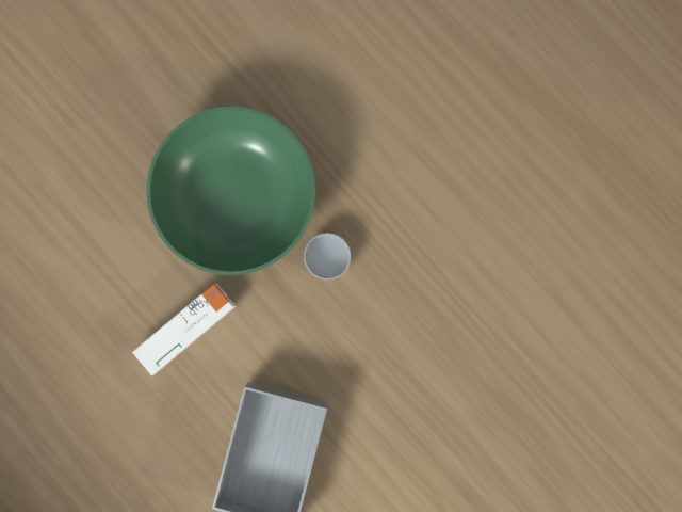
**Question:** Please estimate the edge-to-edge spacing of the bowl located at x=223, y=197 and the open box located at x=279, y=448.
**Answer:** about 9 cm

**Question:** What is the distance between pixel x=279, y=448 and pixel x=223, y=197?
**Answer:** about 21 cm

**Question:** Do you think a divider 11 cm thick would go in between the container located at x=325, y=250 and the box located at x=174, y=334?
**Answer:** no

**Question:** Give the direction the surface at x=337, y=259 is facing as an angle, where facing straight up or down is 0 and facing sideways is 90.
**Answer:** about 0 deg

